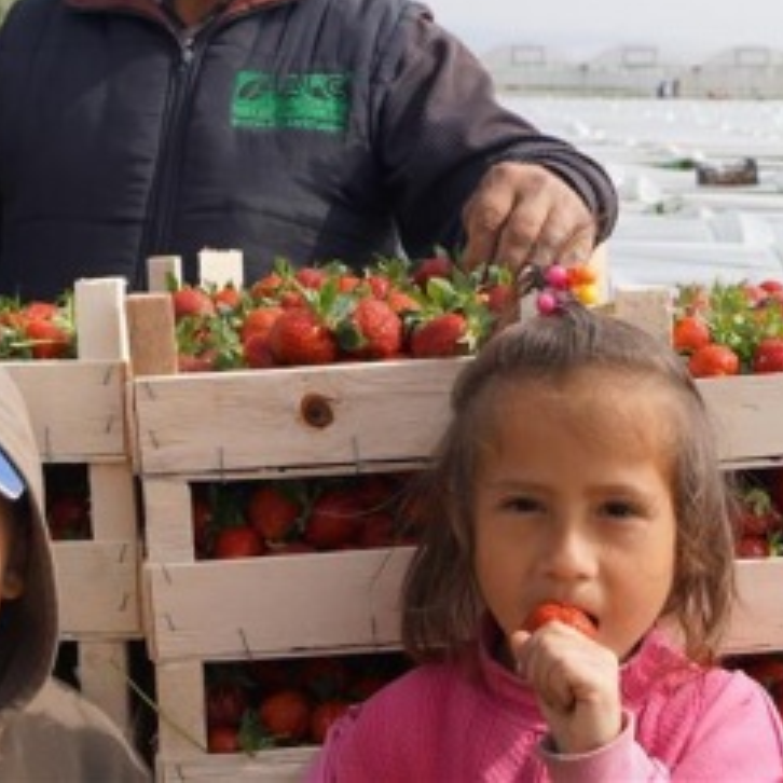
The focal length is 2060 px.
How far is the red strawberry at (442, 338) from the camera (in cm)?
244.7
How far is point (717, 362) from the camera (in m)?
2.438
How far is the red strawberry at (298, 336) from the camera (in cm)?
248.0
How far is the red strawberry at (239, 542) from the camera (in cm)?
249.0
